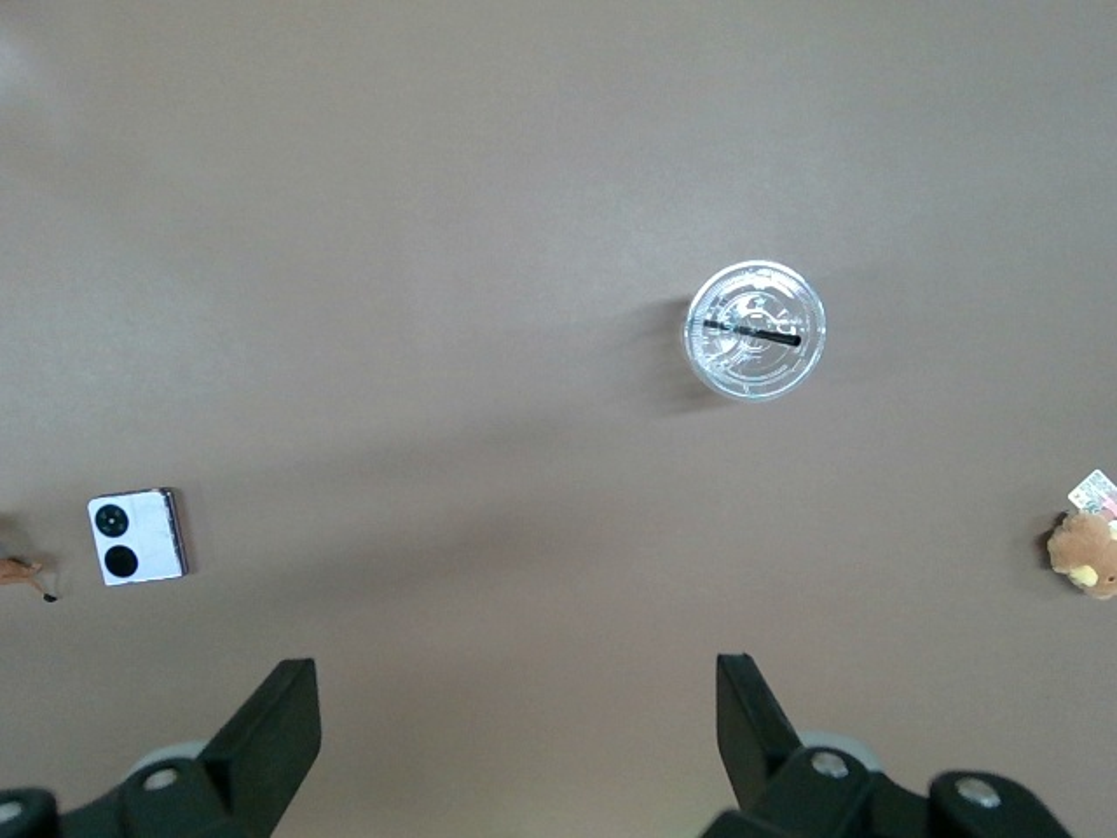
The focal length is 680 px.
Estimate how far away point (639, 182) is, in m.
0.59
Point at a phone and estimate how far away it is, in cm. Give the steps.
Pixel: (137, 536)
Edge pixels: (129, 493), (146, 581)
Span in pixels = sqrt((146 - 129)**2 + (581 - 493)**2) = 90 px
Actual span ~ 8.6 cm
Depth = focal length * actual span / span in pixels = 680 * 8.6 / 90 = 65.0 cm
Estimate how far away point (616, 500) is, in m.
0.64
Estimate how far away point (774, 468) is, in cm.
62.8
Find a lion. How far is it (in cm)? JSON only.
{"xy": [21, 570], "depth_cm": 64.8}
